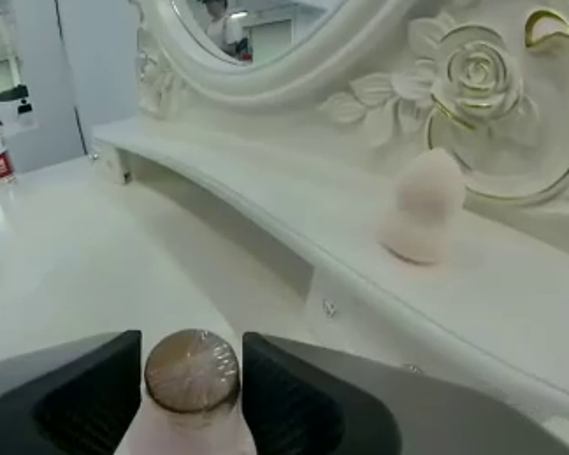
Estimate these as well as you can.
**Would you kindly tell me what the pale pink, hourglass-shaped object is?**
It looks like a makeup sponge.

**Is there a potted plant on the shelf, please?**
No, there isn't.

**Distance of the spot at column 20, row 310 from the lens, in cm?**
16.6 cm

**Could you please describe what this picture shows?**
A gripper holds an object with a round, shiny brownish end in front of an ornate white piece of furniture with a mirror, carved floral decoration and a raised shelf with a pale pink item on it.

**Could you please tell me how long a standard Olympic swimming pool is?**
50 metres.

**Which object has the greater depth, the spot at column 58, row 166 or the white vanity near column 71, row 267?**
the spot at column 58, row 166

